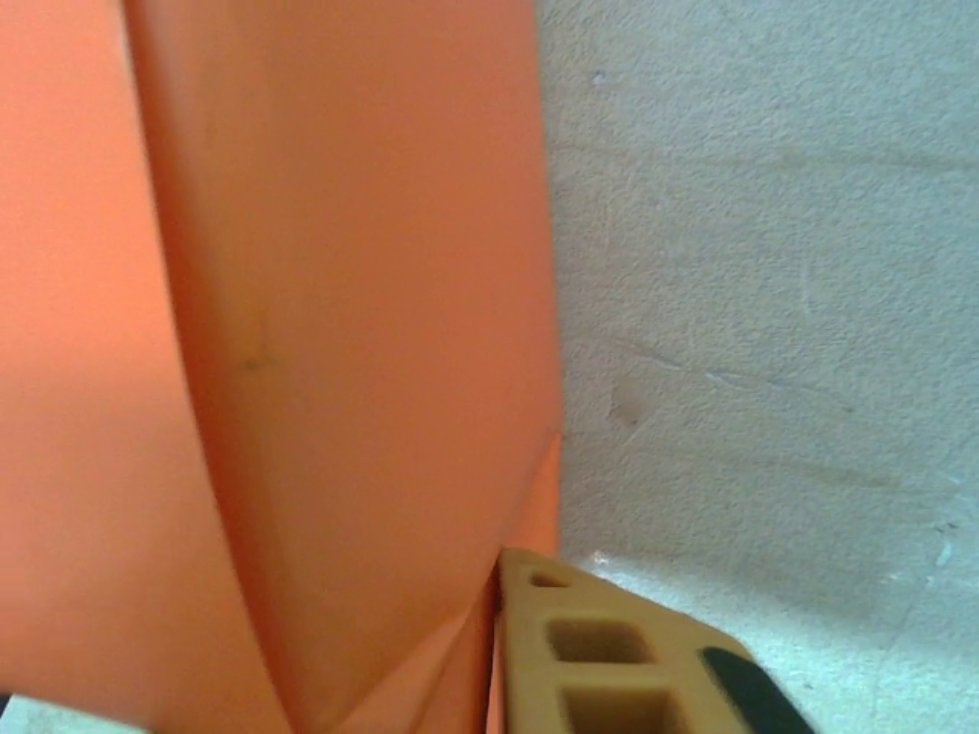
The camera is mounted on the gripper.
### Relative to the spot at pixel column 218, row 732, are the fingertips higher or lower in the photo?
higher

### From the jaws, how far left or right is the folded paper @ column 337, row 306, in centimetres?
left by 1.3

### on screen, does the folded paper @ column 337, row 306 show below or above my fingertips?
above

